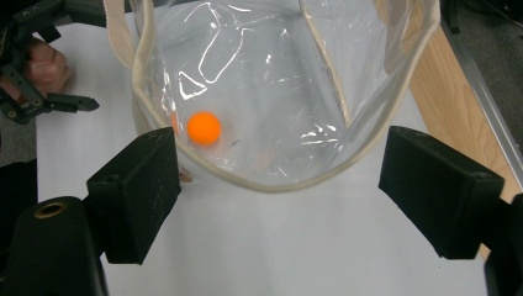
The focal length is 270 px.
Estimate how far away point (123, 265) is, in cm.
30.4
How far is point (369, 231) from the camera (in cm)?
31.3
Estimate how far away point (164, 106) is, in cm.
35.3
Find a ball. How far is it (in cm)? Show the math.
Location: (204, 128)
Edge pixels: (186, 128), (221, 128)
Size in the image = 221 - 186 = 35 px
Physical size ≈ 4.1 cm
Distance from the camera = focal length · physical size / size in the image = 270 · 4.1 / 35 = 31.6 cm
